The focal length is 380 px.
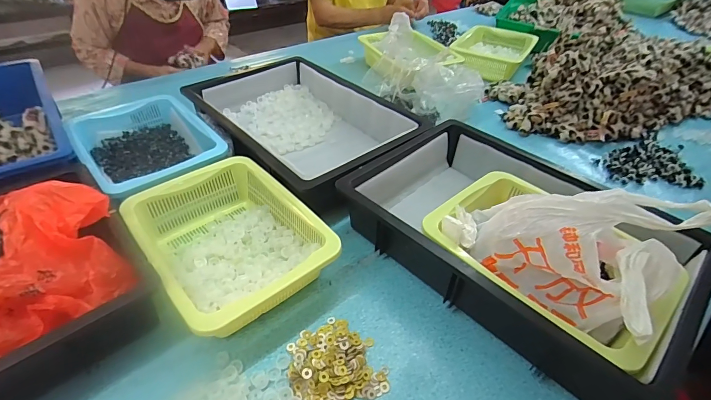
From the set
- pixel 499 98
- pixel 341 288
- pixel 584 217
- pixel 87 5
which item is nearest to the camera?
pixel 584 217

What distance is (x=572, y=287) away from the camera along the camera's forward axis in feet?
1.491

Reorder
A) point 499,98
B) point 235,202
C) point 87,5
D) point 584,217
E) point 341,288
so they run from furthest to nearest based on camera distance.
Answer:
1. point 87,5
2. point 499,98
3. point 235,202
4. point 341,288
5. point 584,217

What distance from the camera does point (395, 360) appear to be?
0.462 meters

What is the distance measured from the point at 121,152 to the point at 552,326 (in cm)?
78.3

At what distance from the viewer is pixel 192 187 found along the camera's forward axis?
610 mm

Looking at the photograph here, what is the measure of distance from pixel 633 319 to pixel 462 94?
59.2cm

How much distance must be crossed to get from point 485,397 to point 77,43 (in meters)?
1.492

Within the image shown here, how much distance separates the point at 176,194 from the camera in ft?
1.953

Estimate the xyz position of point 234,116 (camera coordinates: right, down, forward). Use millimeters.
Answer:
(-285, -197, 897)

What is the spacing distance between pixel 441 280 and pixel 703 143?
85.3 centimetres

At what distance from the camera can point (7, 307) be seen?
43.3 centimetres

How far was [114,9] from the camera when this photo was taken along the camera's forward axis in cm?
117.8

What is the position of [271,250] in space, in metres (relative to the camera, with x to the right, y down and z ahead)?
(-0.126, 0.076, 0.565)

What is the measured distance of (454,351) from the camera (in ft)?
1.561

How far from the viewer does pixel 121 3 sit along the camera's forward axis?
1178 millimetres

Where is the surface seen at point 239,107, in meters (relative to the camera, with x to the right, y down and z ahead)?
(-0.280, -0.223, 0.918)

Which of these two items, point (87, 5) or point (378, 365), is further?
point (87, 5)

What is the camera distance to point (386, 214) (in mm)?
529

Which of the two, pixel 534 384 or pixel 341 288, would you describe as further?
pixel 341 288

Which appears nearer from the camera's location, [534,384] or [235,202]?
[534,384]

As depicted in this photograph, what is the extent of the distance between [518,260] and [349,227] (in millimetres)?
265

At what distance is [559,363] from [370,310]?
226 millimetres
